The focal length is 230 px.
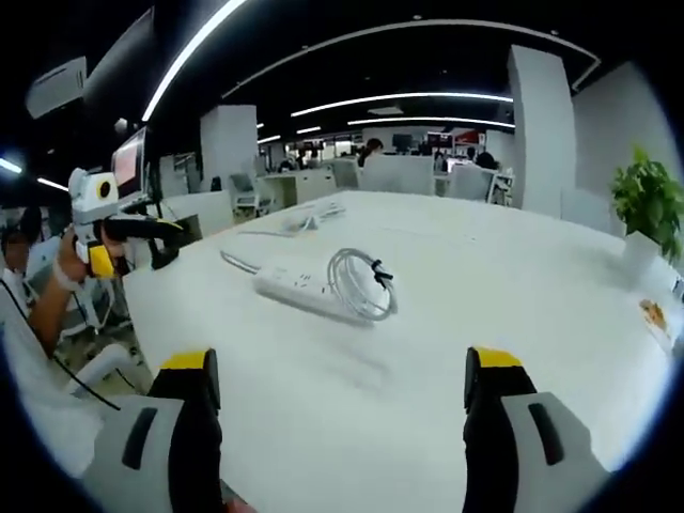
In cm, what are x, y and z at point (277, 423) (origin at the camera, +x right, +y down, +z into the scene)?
(-5.3, 13.8, 14.2)

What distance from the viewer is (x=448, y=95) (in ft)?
11.034

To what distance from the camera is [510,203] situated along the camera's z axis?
2256 millimetres

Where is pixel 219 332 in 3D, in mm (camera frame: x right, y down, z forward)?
(-155, 99, 246)

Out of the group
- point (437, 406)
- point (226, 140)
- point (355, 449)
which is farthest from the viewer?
point (226, 140)

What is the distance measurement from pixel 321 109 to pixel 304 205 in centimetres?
490.9

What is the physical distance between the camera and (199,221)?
183.8cm

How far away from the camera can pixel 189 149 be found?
4117mm

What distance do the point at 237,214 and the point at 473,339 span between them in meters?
3.439

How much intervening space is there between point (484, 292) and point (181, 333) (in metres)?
0.437

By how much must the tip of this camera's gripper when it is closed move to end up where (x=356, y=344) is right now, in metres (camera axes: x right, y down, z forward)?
(0.005, 0.040, 0.099)

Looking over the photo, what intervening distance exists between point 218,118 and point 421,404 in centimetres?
530.9

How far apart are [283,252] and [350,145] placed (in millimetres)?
5026

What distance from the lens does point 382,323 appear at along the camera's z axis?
10.06 inches

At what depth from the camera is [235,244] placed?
548 millimetres

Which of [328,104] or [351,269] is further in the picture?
[328,104]

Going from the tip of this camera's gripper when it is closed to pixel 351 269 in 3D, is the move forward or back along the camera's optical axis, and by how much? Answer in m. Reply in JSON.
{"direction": "forward", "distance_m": 0.086}

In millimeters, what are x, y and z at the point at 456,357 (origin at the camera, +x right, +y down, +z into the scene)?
(118, 104, 192)

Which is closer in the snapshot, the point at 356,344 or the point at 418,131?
the point at 356,344

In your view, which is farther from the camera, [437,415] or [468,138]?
[468,138]

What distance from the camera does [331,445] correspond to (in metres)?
0.125

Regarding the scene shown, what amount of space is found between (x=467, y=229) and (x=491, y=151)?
483.4 cm

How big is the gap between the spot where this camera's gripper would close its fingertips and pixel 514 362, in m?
0.088

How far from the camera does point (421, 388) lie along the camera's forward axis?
16.6cm

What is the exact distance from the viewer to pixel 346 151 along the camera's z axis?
4.827m

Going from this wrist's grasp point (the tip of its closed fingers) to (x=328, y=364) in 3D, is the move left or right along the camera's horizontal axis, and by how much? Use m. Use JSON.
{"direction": "left", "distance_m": 0.024}

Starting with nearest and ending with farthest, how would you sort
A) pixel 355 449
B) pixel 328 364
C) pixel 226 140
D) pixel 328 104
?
pixel 355 449
pixel 328 364
pixel 226 140
pixel 328 104
